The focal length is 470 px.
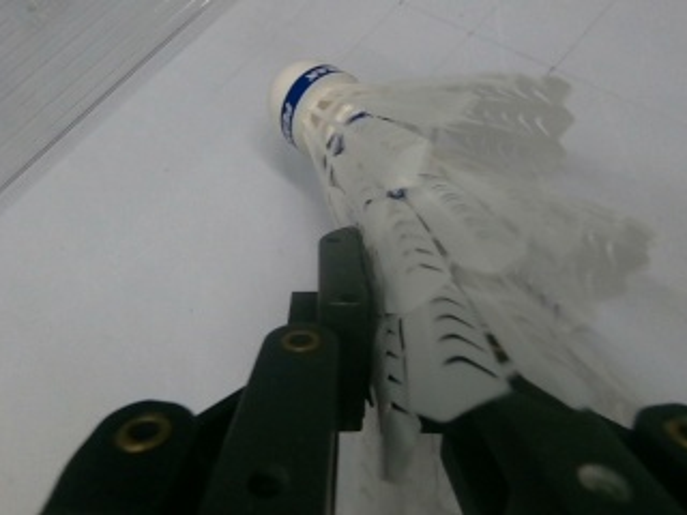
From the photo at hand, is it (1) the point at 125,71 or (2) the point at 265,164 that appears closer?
(2) the point at 265,164

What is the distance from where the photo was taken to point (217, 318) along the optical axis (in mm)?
133

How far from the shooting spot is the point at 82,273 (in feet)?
0.482

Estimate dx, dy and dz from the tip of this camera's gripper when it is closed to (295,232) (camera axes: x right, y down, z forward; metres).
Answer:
(-0.021, -0.014, 0.027)

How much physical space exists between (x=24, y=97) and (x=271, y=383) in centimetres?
18.8

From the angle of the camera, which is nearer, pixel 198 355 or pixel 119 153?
pixel 198 355

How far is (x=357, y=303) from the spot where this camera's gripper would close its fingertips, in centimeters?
3.4

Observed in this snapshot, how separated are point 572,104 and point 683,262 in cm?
5.5

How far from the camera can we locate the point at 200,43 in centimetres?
18.0

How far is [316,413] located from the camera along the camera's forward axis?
0.192ft

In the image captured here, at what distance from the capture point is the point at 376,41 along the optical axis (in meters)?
0.164

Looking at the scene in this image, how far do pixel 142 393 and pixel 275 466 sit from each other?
0.092m

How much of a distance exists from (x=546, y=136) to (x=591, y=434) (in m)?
0.089

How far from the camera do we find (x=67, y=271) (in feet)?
0.487

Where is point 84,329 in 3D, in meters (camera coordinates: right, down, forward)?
(-0.078, 0.022, 0.139)

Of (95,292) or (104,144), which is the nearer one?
(95,292)

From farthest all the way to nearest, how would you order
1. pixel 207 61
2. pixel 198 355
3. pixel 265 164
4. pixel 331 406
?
pixel 207 61 → pixel 265 164 → pixel 198 355 → pixel 331 406

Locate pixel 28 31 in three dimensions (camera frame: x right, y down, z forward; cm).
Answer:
(-13.8, -10.0, 20.0)

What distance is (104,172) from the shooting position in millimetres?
162

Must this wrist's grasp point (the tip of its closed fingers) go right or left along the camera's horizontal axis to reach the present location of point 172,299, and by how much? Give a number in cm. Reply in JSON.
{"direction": "left", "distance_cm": 5.7}

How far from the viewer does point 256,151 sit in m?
0.154

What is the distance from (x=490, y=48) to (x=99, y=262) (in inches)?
5.70

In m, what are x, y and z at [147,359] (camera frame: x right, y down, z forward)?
(-0.056, 0.029, 0.131)

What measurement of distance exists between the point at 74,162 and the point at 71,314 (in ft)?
0.196

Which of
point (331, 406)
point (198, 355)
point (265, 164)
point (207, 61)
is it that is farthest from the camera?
point (207, 61)

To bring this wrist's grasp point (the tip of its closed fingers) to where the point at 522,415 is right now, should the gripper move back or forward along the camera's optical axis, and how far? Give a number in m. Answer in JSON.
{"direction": "back", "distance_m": 0.054}

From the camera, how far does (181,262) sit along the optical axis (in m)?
0.142
